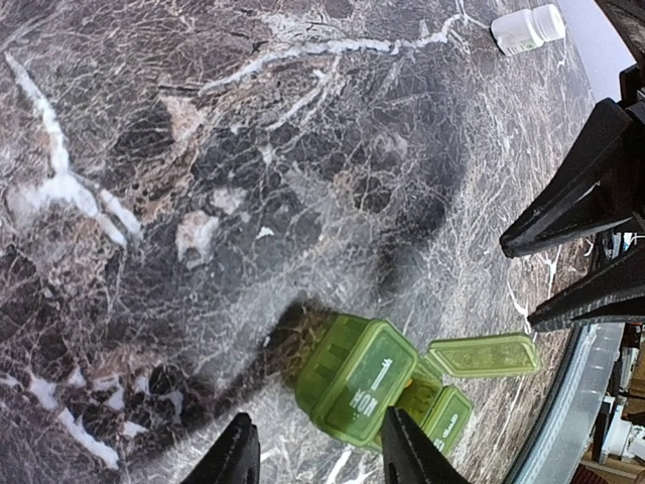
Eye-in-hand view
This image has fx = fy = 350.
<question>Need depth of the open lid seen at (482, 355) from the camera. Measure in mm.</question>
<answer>108 millimetres from the camera.</answer>
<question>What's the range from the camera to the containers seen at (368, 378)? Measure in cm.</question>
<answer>It's 10.2 centimetres away.</answer>
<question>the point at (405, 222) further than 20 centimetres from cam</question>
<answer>Nope.</answer>
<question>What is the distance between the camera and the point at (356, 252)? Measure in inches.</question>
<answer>It's about 5.1 inches away.</answer>
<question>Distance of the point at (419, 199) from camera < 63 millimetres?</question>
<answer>Nope.</answer>
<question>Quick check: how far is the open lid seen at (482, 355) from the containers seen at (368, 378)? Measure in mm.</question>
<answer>Just about 43 millimetres.</answer>
